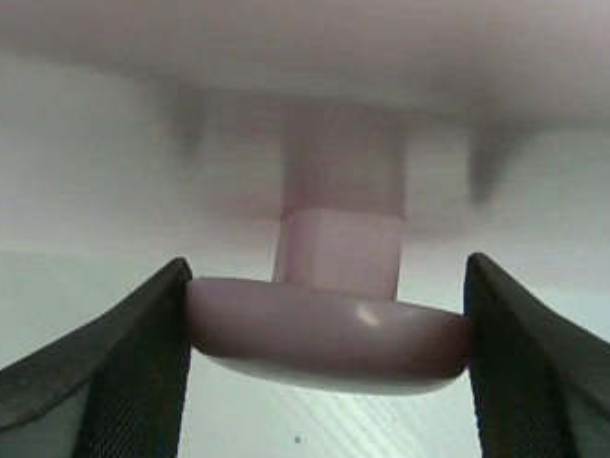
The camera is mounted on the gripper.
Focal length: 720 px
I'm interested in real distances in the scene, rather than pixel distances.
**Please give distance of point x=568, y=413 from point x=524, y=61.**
4.6 cm

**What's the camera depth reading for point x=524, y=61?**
9.5 cm

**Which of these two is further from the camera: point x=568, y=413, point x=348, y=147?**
point x=348, y=147

